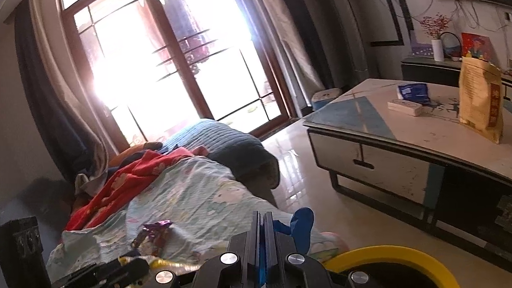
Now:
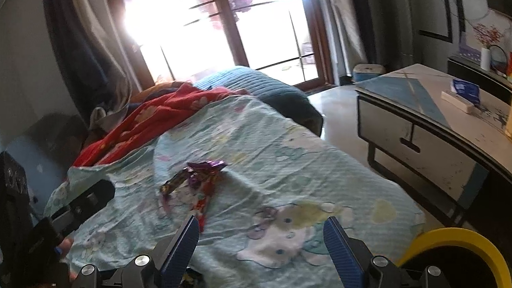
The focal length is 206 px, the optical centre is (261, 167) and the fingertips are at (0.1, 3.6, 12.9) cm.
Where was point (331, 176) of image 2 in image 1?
[241, 222]
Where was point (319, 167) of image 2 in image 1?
[234, 216]
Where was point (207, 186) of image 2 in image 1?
[158, 240]
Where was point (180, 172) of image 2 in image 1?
[141, 232]
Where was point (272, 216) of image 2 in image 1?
[197, 258]
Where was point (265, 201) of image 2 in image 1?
[193, 247]
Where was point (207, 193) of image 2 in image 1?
[158, 245]
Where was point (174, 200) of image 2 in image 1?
[140, 252]
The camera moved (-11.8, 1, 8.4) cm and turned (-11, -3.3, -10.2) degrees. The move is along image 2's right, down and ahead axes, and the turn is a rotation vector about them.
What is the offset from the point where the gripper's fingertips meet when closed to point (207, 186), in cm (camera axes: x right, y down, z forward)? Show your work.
Match in image 1: (158, 240)
Lens distortion: too large to triangulate
Depth by eye ≈ 29.3 cm
Right of the camera ≈ -8.0 cm
Down from the camera ≈ 2.7 cm
From the fingertips = (right, down, depth) − fingertips = (-8.0, 2.7, 29.3) − (0.1, 3.6, 12.9) = (-8.1, -0.9, 16.4) cm
Is that point where the fingertips would close? no
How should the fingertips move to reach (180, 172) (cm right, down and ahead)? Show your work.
Match in image 1: (141, 232)
Lens distortion: too large to triangulate
Depth by eye ≈ 32.0 cm
Right of the camera ≈ -13.3 cm
Down from the camera ≈ 0.8 cm
From the fingertips = (right, down, depth) − fingertips = (-13.3, 0.8, 32.0) − (0.1, 3.6, 12.9) = (-13.4, -2.8, 19.1) cm
Is that point where the fingertips would close? no
